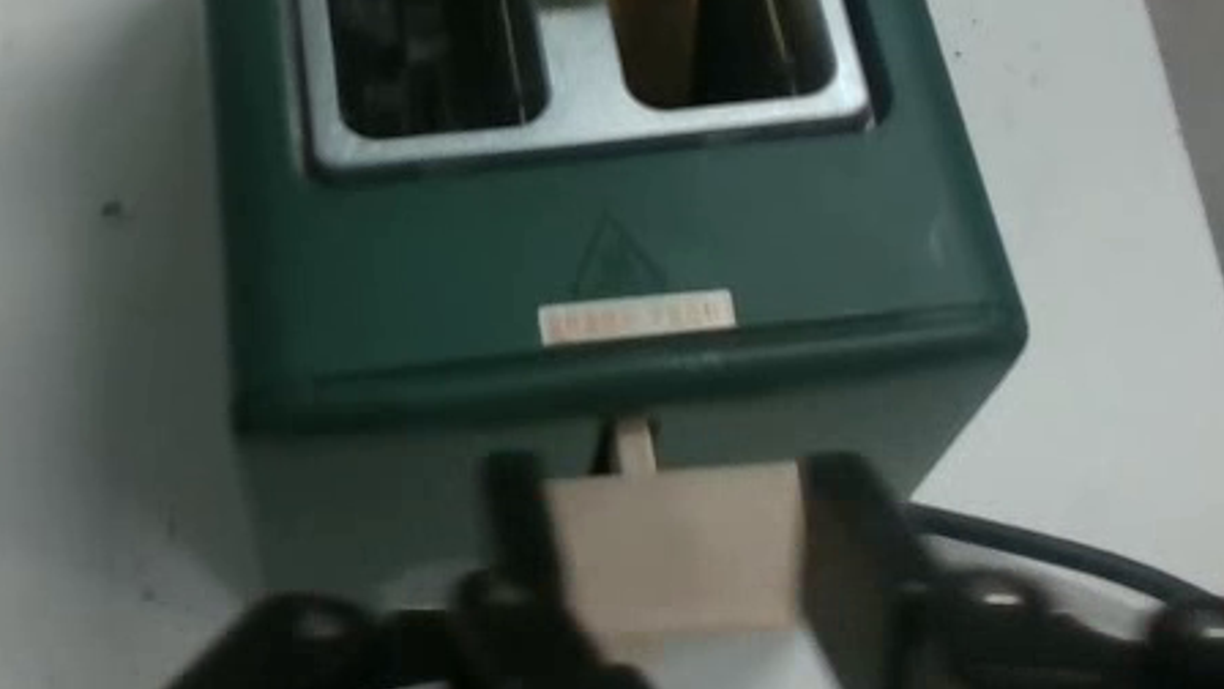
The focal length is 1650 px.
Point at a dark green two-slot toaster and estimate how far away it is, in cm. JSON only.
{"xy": [621, 323], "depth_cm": 25.3}
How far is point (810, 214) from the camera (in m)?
0.261
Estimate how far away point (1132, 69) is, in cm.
45.8
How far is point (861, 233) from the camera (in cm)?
26.0
